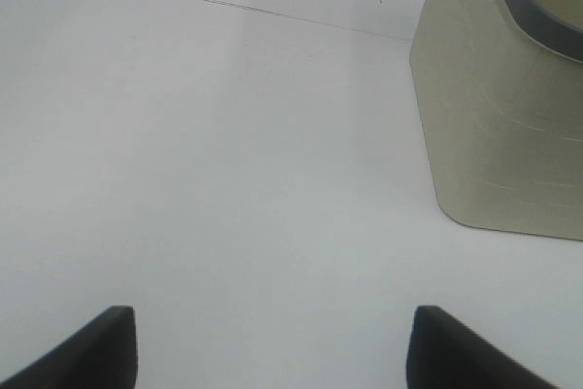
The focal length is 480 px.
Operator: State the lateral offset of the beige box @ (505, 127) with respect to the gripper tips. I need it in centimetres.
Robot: 16.0 centimetres to the right
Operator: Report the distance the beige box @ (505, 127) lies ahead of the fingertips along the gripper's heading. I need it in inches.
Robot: 8.7 inches
